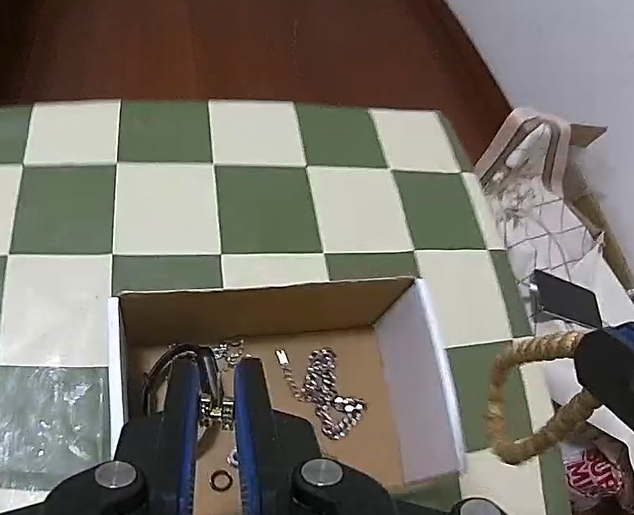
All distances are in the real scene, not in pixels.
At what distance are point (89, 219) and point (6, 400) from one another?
0.140 metres

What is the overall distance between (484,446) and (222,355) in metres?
0.198

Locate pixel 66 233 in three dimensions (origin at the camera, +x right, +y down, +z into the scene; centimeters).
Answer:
(-17.2, -1.6, 32.4)

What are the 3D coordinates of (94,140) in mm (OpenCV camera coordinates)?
(-171, -92, 367)

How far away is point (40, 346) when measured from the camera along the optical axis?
28.3 cm

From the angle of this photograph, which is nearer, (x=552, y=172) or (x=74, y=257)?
(x=74, y=257)

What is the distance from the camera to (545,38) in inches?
39.47

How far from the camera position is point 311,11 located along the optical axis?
1.268 m

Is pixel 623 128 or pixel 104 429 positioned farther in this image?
pixel 623 128

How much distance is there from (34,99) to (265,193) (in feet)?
2.543

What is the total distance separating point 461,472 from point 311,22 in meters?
1.229

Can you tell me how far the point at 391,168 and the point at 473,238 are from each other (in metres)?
0.092

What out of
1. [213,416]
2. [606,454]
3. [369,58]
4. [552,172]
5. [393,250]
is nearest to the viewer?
[213,416]

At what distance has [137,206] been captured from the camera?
350 millimetres

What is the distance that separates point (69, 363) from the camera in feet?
0.935

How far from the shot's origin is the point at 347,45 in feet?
4.035

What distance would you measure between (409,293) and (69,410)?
0.714 ft

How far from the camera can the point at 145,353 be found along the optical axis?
0.991 feet

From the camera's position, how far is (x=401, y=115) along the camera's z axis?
475mm

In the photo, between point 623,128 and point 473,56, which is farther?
point 473,56

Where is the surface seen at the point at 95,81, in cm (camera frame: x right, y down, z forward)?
(-45.2, -37.1, 95.4)

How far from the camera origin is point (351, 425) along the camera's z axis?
1.042 feet

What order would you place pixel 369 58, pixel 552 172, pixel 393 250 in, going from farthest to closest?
pixel 369 58 > pixel 552 172 > pixel 393 250
